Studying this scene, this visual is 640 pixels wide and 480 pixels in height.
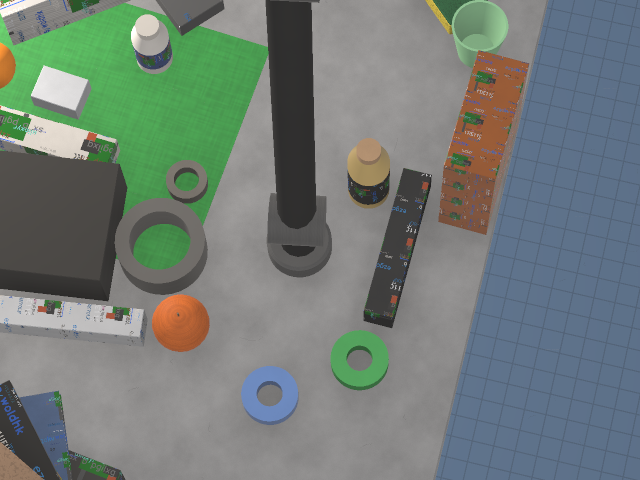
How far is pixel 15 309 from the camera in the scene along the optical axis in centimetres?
251.8

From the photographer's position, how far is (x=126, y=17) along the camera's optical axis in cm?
268.7

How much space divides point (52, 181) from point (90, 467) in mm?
359

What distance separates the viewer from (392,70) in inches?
104.55

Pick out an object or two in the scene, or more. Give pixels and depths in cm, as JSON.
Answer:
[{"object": "box", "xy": [482, 142], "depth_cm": 240.2}]

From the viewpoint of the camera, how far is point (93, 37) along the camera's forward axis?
2.68 meters

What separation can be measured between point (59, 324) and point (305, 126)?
455 millimetres

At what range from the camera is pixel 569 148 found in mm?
3530

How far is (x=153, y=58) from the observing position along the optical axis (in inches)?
102.91

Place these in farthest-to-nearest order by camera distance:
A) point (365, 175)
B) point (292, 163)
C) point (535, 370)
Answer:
point (535, 370)
point (365, 175)
point (292, 163)

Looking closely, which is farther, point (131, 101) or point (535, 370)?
point (535, 370)

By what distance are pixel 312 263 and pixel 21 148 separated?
40.1 centimetres

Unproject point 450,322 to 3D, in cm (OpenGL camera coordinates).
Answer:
(16.2, -10.2, -254.7)

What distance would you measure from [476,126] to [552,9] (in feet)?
4.12

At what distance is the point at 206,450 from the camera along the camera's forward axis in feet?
8.21

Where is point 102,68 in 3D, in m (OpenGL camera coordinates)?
(-0.282, 0.222, -2.665)

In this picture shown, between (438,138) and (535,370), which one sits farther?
(535,370)

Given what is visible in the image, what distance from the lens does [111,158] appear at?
8.506 ft
